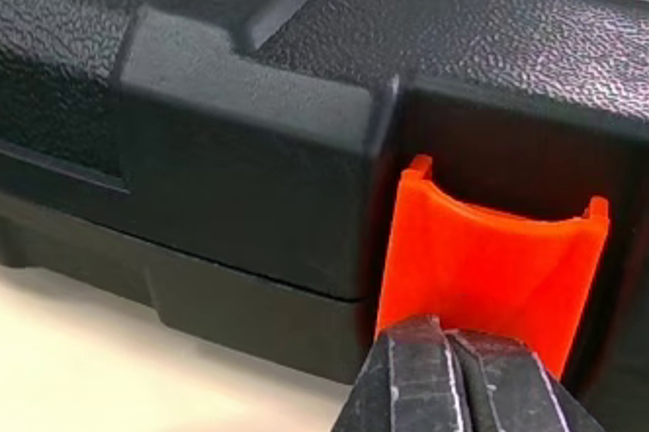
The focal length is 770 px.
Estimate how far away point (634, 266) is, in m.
0.102
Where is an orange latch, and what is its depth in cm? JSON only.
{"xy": [489, 270], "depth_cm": 10.0}
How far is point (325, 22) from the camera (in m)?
0.115
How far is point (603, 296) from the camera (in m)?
0.109
